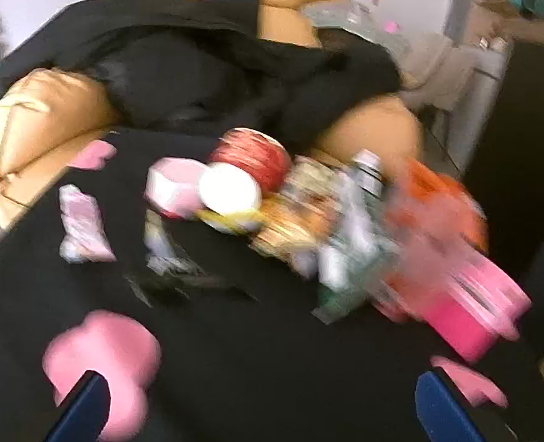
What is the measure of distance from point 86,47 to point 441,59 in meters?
2.053

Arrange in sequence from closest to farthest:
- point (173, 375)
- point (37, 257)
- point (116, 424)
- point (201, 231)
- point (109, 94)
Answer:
1. point (116, 424)
2. point (173, 375)
3. point (37, 257)
4. point (201, 231)
5. point (109, 94)

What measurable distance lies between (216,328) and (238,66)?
1.803ft

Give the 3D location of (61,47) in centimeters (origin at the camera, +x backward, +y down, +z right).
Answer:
(-52.0, -29.8, -33.9)

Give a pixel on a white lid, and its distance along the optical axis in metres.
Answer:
[229, 187], 0.324 metres

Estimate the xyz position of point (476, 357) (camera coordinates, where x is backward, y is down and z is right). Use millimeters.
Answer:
(-286, 113, 181)

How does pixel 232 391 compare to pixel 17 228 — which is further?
pixel 17 228

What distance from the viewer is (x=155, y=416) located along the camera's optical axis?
0.588ft

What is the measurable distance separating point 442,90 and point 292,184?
8.190 feet

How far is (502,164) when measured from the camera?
710mm

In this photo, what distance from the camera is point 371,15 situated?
2623mm

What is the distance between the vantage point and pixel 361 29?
221.5 cm

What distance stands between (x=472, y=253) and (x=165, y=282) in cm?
23.1

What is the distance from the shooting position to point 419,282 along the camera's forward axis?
27.8 cm

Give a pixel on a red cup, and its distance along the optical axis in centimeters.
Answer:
(249, 160), 32.7 centimeters

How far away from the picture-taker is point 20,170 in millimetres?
475

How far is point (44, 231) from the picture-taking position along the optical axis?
279 mm

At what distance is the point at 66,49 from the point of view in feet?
1.712

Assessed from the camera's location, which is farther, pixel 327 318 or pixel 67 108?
pixel 67 108
